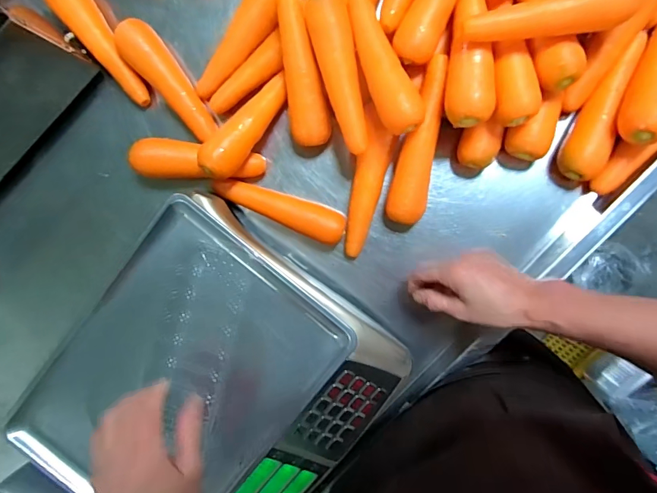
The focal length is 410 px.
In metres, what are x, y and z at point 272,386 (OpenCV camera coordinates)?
(-0.059, 0.149, 0.432)

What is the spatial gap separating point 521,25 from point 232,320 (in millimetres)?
406

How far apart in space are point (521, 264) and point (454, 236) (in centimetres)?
9.2

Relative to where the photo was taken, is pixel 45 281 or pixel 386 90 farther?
pixel 45 281

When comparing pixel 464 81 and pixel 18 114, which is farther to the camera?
pixel 18 114

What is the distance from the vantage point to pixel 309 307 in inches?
16.57

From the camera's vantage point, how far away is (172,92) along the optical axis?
1.598 ft

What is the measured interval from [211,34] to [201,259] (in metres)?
0.300

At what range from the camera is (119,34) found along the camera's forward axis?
0.478 m

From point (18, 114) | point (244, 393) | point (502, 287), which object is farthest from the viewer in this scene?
point (18, 114)

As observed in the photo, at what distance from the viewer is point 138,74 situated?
49.8 cm

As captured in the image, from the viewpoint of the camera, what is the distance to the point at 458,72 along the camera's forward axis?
0.415 meters

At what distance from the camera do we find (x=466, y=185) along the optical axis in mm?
503

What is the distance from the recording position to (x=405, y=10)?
0.425 meters

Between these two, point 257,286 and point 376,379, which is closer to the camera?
point 257,286

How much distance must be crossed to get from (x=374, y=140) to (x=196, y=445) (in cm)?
35.0

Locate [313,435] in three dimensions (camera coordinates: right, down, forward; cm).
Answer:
(-1.8, 22.1, 47.5)

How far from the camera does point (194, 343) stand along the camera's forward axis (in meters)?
0.430

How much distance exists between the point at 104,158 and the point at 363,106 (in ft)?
1.131

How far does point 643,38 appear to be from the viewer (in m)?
0.455

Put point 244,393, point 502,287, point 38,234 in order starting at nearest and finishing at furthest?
point 502,287 → point 244,393 → point 38,234

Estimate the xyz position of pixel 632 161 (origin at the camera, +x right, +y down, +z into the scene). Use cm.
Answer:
(34.3, -9.6, 45.8)

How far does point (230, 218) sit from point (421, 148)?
0.232 metres
